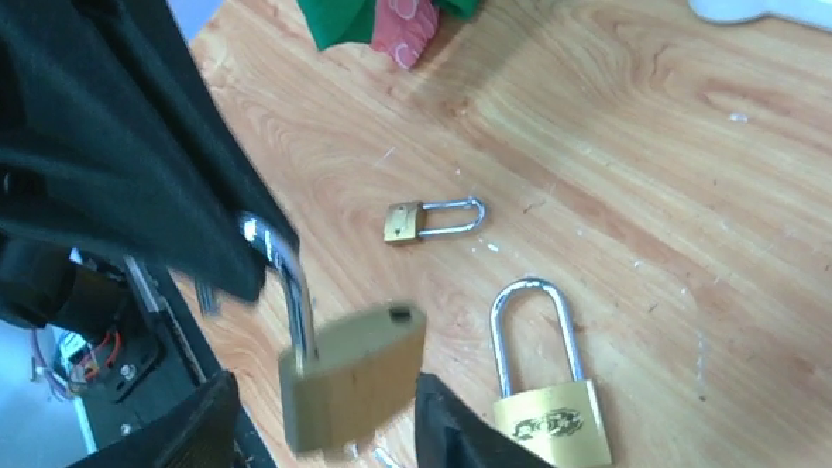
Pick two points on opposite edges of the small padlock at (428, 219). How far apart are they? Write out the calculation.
Physical span: about 7.1 cm
Endpoints: (385, 226), (485, 211)
Span in pixels = sqrt((485 - 385)^2 + (226 - 211)^2) = 101 px
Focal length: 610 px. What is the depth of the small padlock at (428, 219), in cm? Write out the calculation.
Depth = focal length * physical span / span in pixels = 610 * 7.1 / 101 = 42.9 cm
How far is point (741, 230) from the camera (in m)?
0.313
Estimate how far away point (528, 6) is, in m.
0.447
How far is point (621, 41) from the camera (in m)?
0.392
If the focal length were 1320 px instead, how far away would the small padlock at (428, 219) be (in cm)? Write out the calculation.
Depth = focal length * physical span / span in pixels = 1320 * 7.1 / 101 = 92.8 cm
